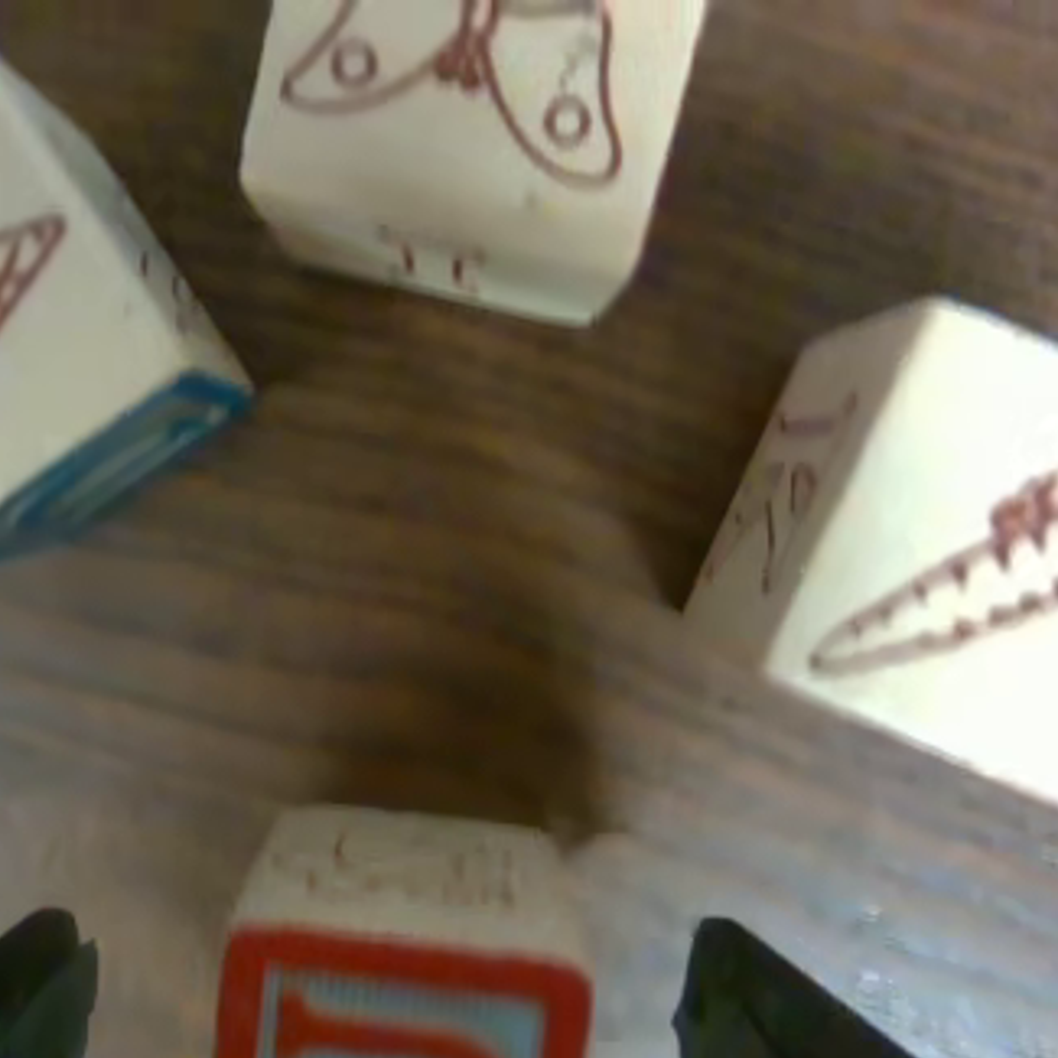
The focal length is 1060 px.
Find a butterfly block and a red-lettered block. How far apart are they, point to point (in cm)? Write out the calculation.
Butterfly block: at (467, 118), depth ≈ 8.0 cm
Red-lettered block: at (402, 1010), depth ≈ 8.4 cm
Difference in the image plane ≈ 7.0 cm
Depth difference = 8.4 − 8.0 = 0.4 cm
Straight-line distance = √(difference in the image plane² + depth difference²) = √(7.0² + 0.4²) = 7.0 cm
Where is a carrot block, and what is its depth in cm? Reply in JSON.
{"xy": [1007, 535], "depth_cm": 7.9}
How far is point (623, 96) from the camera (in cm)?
7.8
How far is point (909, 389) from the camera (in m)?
0.079
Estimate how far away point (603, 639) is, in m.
0.113
